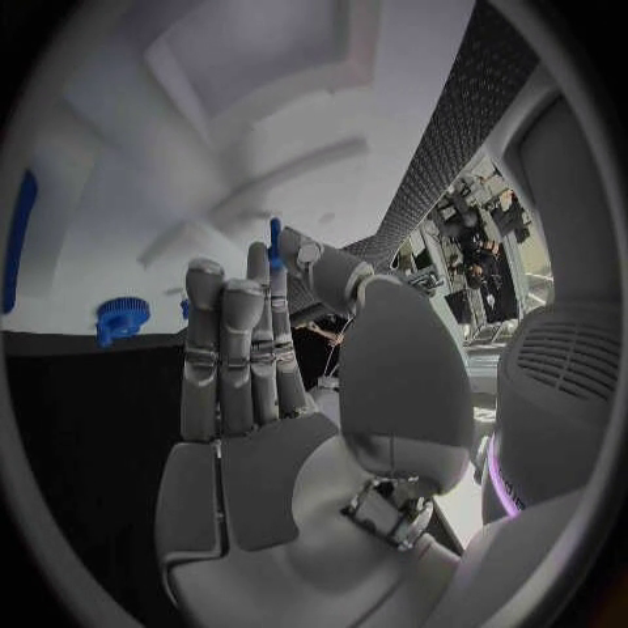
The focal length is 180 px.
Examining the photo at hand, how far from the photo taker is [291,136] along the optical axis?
0.231 feet

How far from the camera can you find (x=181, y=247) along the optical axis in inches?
4.18

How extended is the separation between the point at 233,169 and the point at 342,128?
2.36 inches

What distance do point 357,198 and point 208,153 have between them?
12.3cm

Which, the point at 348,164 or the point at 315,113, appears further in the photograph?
the point at 348,164

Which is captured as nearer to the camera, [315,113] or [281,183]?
[315,113]

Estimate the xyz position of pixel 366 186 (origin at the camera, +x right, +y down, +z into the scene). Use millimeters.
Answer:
(47, -85, 130)

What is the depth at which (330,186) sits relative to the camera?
0.117 metres

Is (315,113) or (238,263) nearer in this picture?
(315,113)

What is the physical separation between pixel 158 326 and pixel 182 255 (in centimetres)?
17.6

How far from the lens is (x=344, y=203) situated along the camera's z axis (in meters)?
0.144

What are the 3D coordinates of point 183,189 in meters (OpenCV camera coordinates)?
(-0.066, -0.051, 0.069)

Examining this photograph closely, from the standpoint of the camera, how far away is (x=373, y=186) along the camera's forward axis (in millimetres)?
132

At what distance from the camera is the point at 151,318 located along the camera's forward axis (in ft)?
0.589

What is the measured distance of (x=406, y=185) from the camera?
0.150 metres

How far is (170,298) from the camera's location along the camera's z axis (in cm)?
16.3

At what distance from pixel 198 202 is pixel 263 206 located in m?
0.044
